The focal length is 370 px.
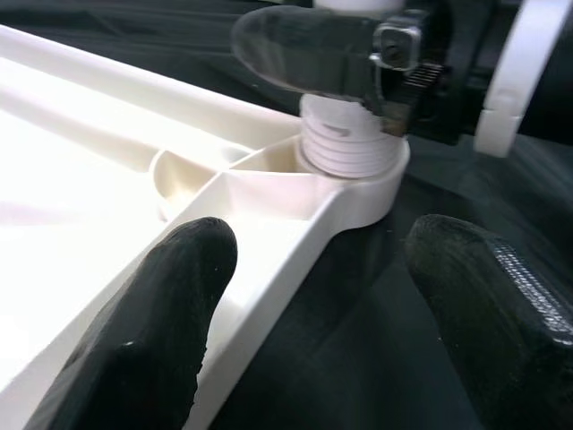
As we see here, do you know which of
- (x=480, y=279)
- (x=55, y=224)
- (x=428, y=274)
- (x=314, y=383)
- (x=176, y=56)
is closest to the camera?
(x=480, y=279)

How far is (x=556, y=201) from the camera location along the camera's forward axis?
6.94 inches

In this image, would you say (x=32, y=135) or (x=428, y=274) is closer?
(x=428, y=274)

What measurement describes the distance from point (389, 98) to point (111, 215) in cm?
13.1

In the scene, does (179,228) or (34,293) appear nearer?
(179,228)

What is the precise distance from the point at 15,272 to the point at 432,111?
0.172m

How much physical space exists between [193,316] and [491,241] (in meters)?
0.061

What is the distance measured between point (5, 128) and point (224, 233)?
0.613ft

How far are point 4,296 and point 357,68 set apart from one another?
0.156m

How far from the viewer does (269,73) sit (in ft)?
0.396

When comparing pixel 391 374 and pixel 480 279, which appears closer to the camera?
pixel 480 279

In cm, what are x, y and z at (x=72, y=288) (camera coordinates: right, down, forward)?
(-8.7, 3.0, 14.4)

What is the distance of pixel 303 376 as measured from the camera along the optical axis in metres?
0.127

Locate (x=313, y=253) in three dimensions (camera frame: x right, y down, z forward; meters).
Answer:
(0.009, 0.016, 0.151)

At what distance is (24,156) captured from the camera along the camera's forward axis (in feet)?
0.624

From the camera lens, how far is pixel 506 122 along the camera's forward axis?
10.4 centimetres

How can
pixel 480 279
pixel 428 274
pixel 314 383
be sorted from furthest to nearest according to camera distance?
1. pixel 314 383
2. pixel 428 274
3. pixel 480 279

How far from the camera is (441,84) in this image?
10.6 cm

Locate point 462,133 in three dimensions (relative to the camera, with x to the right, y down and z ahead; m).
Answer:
(0.055, -0.026, 0.117)

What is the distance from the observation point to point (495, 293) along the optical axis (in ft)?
0.214

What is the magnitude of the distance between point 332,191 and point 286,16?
0.067 metres

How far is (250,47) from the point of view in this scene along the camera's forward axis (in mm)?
118

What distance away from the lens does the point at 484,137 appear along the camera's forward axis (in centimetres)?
11.0
